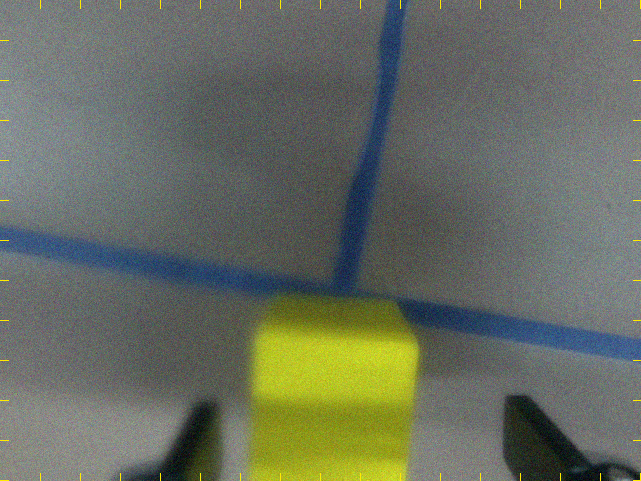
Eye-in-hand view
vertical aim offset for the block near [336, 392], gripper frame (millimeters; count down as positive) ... -12
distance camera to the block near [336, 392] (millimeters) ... 146
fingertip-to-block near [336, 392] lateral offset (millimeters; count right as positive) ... -8
